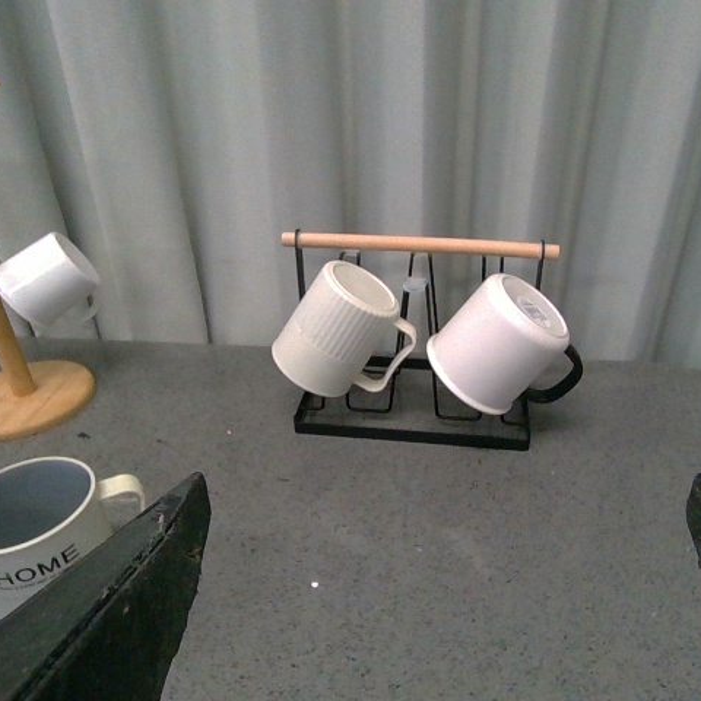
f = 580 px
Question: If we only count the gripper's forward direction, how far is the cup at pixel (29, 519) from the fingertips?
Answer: 203 mm.

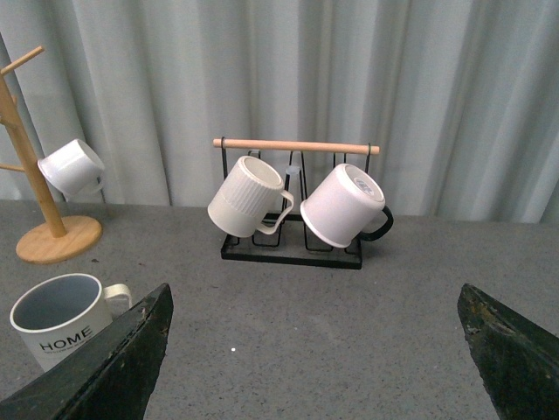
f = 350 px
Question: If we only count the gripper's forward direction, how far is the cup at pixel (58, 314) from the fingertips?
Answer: 199 mm.

